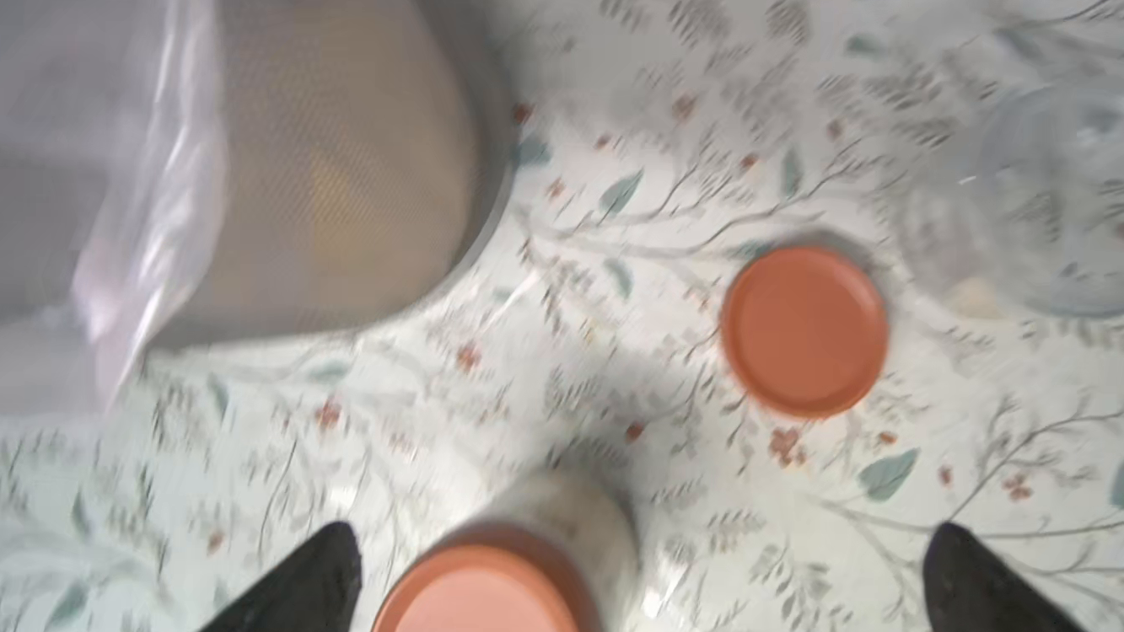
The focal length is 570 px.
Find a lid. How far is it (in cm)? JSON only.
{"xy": [804, 312], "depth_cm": 28.8}
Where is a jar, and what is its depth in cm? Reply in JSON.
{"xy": [500, 617], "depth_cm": 19.0}
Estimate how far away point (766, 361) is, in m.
0.287
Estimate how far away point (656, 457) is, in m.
0.301
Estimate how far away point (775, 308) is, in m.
0.290
